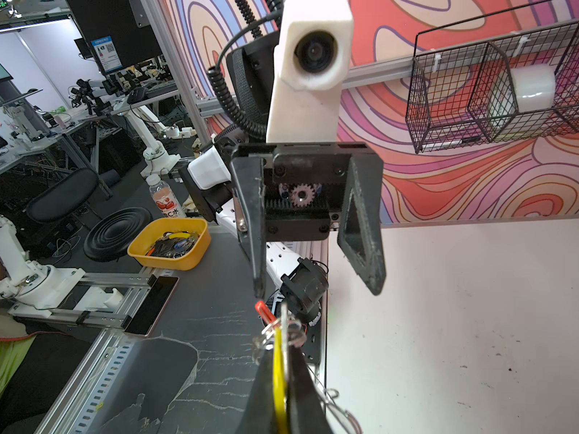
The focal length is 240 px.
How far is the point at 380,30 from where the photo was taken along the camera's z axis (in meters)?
0.48

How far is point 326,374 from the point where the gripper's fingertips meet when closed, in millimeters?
444

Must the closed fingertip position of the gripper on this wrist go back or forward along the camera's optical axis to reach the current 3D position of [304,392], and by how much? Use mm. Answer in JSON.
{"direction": "back", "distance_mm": 27}

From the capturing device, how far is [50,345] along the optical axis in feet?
2.12

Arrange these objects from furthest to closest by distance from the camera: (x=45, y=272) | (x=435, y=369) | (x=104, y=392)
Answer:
(x=45, y=272) → (x=104, y=392) → (x=435, y=369)

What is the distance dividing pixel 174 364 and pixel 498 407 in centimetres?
59.2

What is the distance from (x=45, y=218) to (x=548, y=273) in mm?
1783

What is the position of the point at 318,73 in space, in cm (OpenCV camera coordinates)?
(1.4, -6.9, 12.7)

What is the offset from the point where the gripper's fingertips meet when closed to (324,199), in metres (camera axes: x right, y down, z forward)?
(0.032, -0.063, 0.094)

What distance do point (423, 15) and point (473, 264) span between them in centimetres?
49.4

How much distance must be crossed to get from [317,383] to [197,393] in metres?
0.24

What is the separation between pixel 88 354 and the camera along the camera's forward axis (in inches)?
22.75

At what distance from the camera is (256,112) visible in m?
0.21

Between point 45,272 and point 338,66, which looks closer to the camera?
point 338,66

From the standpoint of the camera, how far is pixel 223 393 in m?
0.47

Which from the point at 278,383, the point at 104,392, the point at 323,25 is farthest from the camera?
the point at 104,392

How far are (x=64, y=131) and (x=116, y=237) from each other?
2.36 metres

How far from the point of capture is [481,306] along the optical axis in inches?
19.96

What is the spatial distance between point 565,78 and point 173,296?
3.158ft

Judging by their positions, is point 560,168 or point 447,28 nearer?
point 447,28

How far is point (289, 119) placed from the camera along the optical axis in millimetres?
162

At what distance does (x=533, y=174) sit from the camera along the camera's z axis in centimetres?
62.6

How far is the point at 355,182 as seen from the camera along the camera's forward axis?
0.15 metres

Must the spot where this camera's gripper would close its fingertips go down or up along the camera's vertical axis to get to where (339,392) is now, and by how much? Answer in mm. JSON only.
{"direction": "down", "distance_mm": 245}

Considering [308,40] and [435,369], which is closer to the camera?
[308,40]

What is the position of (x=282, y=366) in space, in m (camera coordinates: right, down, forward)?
(-0.003, 0.043, 0.075)

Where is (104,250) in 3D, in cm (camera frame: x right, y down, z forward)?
(-85.0, 14.3, 107.7)
